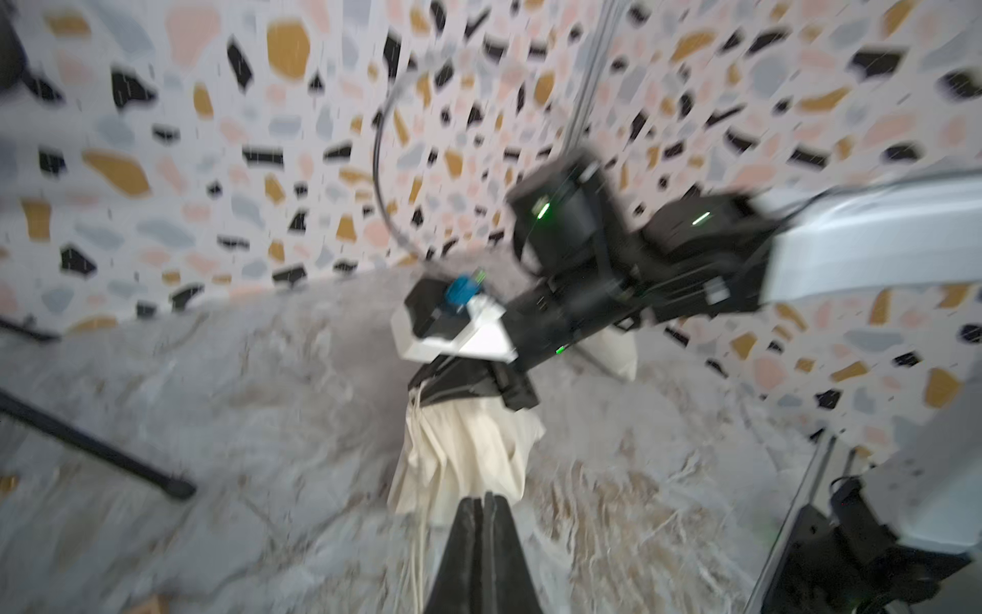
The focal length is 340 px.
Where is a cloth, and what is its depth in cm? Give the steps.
Position in the image: (468, 440)
Edges: (402, 447), (525, 473)
Apparent span = √((525 - 402)² + (473 - 447)²) = 126 px
Physical span ≈ 11.8 cm
Distance from the camera = focal length · physical span / apparent span = 340 · 11.8 / 126 = 31.8 cm
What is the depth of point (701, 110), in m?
0.66
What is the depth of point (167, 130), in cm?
41.7
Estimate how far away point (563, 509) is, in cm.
42.3
